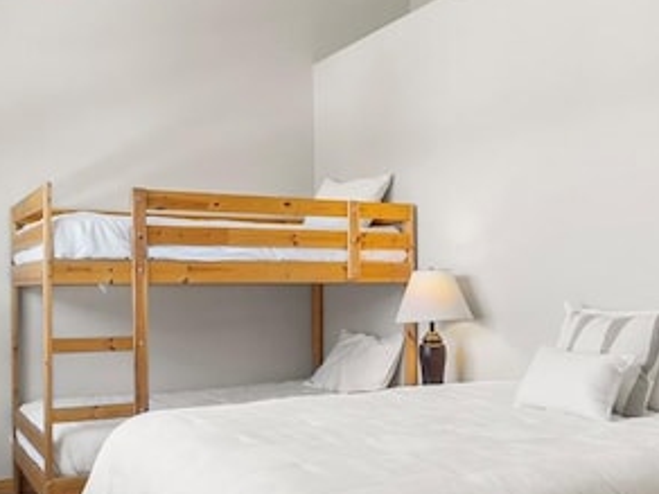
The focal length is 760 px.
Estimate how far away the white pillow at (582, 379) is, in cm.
234.2
